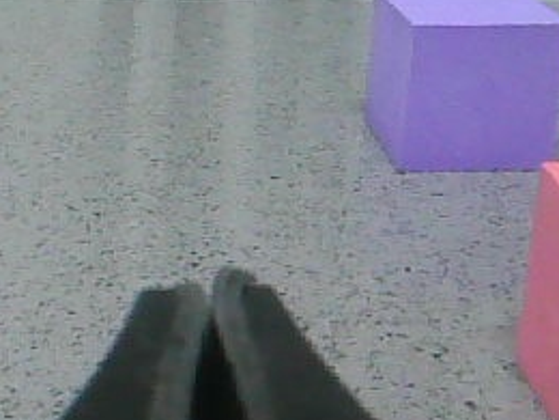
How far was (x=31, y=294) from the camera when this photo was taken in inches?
12.51

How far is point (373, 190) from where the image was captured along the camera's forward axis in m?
0.40

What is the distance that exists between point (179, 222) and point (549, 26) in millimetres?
156

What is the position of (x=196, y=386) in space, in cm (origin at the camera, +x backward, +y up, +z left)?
(-10.3, -1.7, 0.8)

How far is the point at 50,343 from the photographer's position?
0.29 meters

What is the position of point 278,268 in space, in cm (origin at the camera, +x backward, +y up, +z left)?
(-34.0, -1.8, 0.0)

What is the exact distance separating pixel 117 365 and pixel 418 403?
19.0 cm

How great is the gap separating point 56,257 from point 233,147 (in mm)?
113

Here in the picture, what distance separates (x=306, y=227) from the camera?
367 mm

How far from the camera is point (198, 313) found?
11.3cm

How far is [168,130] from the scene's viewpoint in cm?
44.5

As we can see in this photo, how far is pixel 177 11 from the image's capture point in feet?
2.02

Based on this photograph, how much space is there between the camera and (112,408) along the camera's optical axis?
90mm

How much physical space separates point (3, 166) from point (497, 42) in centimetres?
19.4

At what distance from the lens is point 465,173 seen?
41.6 centimetres

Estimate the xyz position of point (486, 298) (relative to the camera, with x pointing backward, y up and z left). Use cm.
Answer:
(-33.0, -2.6, -6.3)

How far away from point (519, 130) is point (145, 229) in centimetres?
15.3
